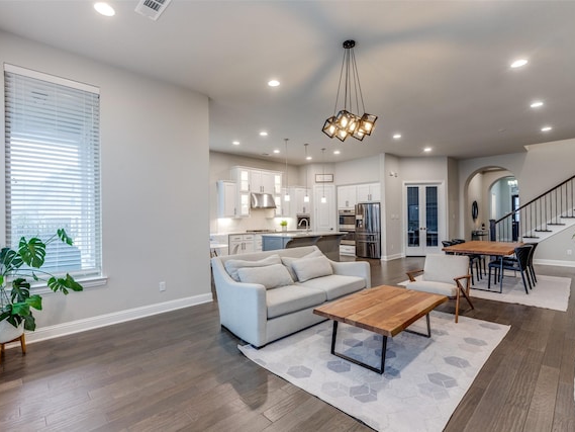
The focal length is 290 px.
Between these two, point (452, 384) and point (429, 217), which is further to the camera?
point (429, 217)

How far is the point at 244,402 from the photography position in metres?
2.07

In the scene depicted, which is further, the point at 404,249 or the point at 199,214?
the point at 404,249

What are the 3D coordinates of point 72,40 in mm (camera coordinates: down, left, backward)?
(-1893, 2329, -3153)

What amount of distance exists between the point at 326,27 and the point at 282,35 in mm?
467

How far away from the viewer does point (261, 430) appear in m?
1.79

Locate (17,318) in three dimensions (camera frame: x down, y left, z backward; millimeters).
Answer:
(958, 2534, -2737)

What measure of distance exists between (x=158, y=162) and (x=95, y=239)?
1.25m

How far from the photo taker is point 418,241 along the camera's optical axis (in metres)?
9.37

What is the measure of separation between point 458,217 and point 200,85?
9.08 metres

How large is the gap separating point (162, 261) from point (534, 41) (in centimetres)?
518

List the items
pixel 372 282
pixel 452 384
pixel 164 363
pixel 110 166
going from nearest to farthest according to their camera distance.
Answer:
pixel 452 384
pixel 164 363
pixel 110 166
pixel 372 282

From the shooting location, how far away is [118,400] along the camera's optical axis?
2116 mm

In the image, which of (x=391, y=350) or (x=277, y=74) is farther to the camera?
(x=277, y=74)

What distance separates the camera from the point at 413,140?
724 centimetres

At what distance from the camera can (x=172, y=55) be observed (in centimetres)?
342

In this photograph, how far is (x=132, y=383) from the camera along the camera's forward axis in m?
2.32

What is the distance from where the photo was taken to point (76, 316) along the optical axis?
3364 mm

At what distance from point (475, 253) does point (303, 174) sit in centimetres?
628

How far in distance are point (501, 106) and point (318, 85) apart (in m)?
3.39

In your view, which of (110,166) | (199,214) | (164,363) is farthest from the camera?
(199,214)

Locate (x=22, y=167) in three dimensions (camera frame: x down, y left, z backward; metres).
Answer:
(-0.52, 2.82, -3.11)

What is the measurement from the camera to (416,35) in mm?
3056
